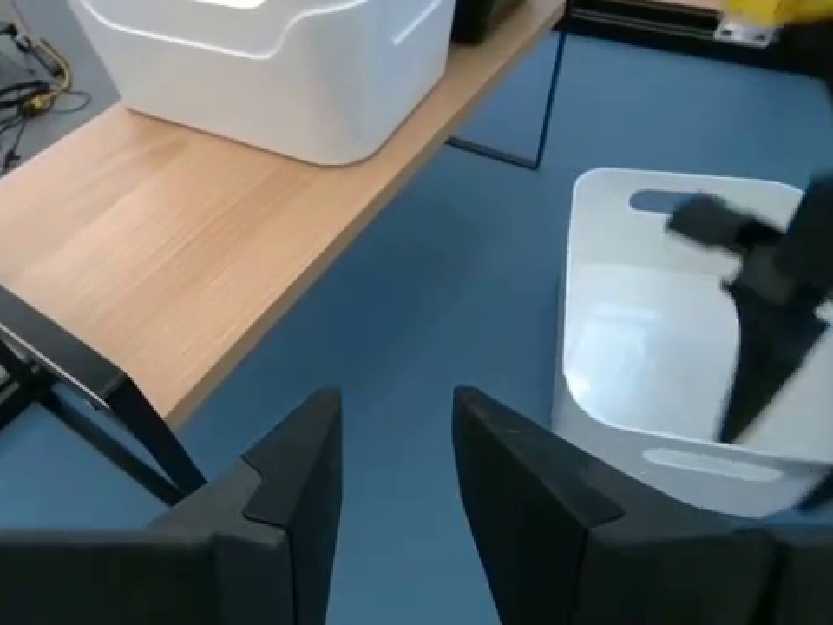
Is the white basket near (653, 375) still farther away than 400 mm along the line the tool tip is pointing? Write 1 for yes and 0 for no. 0
teleop check: sideways distance from claw to the white basket near (653, 375)? 187 mm right.
